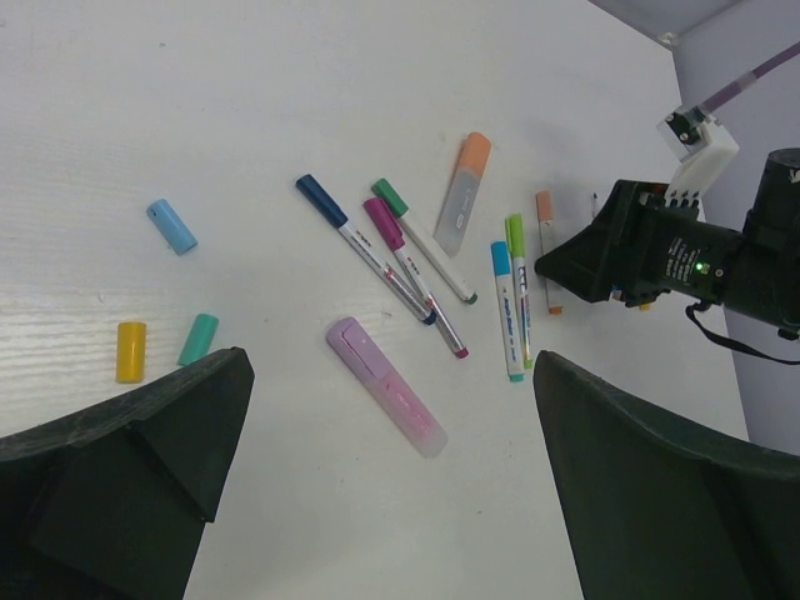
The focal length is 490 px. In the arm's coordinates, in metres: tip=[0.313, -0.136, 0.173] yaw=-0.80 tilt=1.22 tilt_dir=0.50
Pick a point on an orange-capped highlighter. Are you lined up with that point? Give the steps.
Orange-capped highlighter: at (473, 159)
Going straight down, the gripper lands at: (229, 387)
Error right in the picture ≈ 0.177 m
Error up in the picture ≈ 0.198 m
Picture right, in the arm's axes = (cos(yaw), sin(yaw)) = (cos(-0.80), sin(-0.80)) = (0.697, -0.717)
Picture up, in the arm's axes = (-sin(yaw), cos(yaw)) = (0.717, 0.697)
Move = error right · picture right + error up · picture up = 0.177 · (0.697, -0.717) + 0.198 · (0.717, 0.697) = (0.265, 0.011) m
Target = tip + move = (0.313, -0.136) + (0.265, 0.011) = (0.578, -0.125) m
Distance to move = √(0.265² + 0.011²) = 0.265 m
Lined up (within 0.02 m)? 0.265 ≥ 0.02, so no
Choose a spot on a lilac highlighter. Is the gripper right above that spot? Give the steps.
Lilac highlighter: at (348, 338)
Going straight down, the gripper lands at: (229, 387)
Error right in the picture ≈ 0.067 m
Error up in the picture ≈ 0.034 m
Picture right, in the arm's axes = (cos(yaw), sin(yaw)) = (cos(-0.80), sin(-0.80)) = (0.697, -0.717)
Picture up, in the arm's axes = (-sin(yaw), cos(yaw)) = (0.717, 0.697)
Move = error right · picture right + error up · picture up = 0.067 · (0.697, -0.717) + 0.034 · (0.717, 0.697) = (0.071, -0.024) m
Target = tip + move = (0.313, -0.136) + (0.071, -0.024) = (0.384, -0.160) m
Distance to move = √(0.071² + (-0.024)²) = 0.075 m
Lined up (within 0.02 m)? 0.075 ≥ 0.02, so no
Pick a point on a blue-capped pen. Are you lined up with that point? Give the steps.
Blue-capped pen: at (306, 184)
Going straight down, the gripper lands at: (229, 387)
Error right in the picture ≈ 0.034 m
Error up in the picture ≈ 0.134 m
Picture right, in the arm's axes = (cos(yaw), sin(yaw)) = (cos(-0.80), sin(-0.80)) = (0.697, -0.717)
Picture up, in the arm's axes = (-sin(yaw), cos(yaw)) = (0.717, 0.697)
Move = error right · picture right + error up · picture up = 0.034 · (0.697, -0.717) + 0.134 · (0.717, 0.697) = (0.120, 0.069) m
Target = tip + move = (0.313, -0.136) + (0.120, 0.069) = (0.433, -0.067) m
Distance to move = √(0.120² + 0.069²) = 0.138 m
Lined up (within 0.02 m)? 0.138 ≥ 0.02, so no
